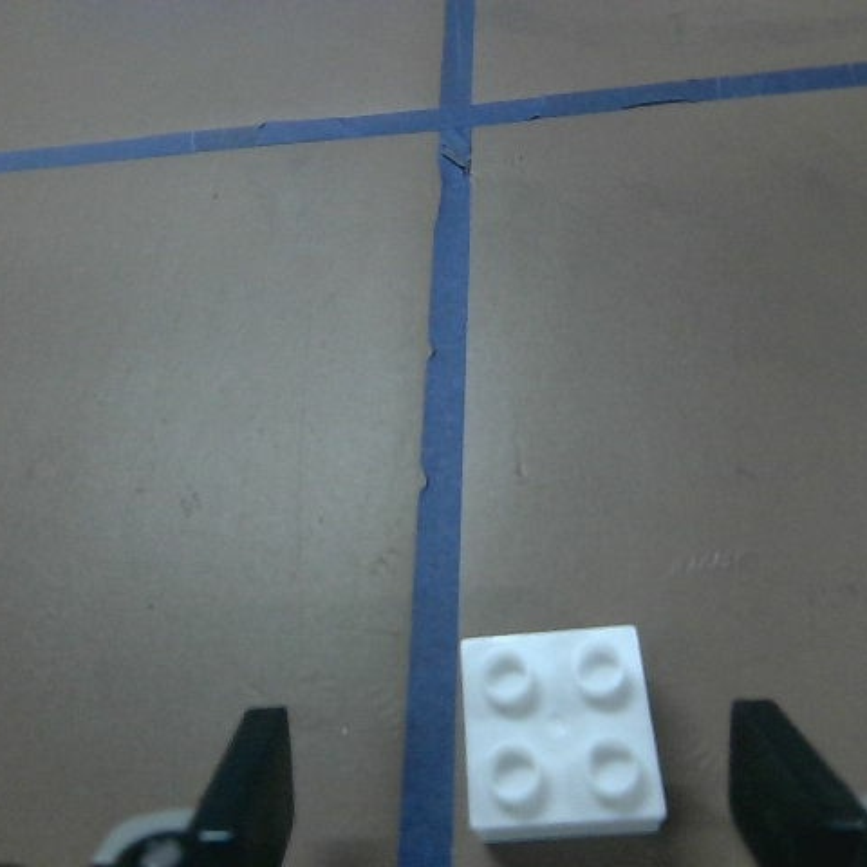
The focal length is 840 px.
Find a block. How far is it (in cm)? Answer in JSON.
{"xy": [559, 727], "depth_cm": 14.4}
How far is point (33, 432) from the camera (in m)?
0.218
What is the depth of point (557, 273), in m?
0.218
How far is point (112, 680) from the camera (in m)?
0.180
